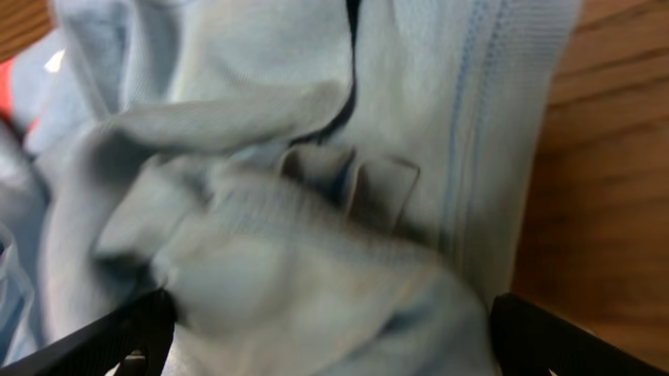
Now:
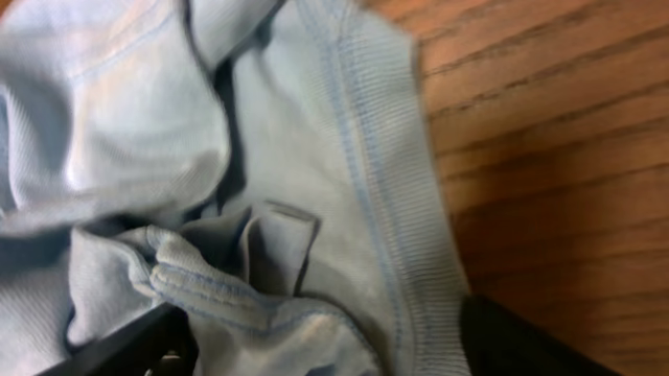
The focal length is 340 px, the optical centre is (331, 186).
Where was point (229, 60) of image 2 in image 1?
out of view
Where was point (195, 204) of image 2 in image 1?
[315, 128]
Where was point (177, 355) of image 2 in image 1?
on the gripper
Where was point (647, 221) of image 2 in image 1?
out of view
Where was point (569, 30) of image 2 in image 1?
out of view
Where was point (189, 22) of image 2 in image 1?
out of view
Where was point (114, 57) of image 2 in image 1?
out of view
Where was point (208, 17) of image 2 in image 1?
out of view
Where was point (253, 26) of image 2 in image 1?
out of view
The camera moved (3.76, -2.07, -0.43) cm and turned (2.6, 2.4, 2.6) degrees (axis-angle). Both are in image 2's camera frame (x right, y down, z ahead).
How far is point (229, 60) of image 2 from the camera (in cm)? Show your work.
Same point in image 1: out of view, so can't triangulate
Depth by eye ≈ 11.4 cm
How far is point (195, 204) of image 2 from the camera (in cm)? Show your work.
Same point in image 1: (315, 128)
Lens distortion: small
Without the rotation = (315, 128) rotated by (-2.6, -2.4, -2.6) degrees = (299, 145)
Parallax in x = 299 - 195 = 104 px
Pixels from centre = 299 - 331 = -32 px
Depth = (focal length · move right - pixels from centre · move ahead) / parallax = (340 · 3.76 - (-32) · (-0.43)) / 104 = (1278.4 - 13.76) / 104 = 1264.64 / 104 = 12.2 cm
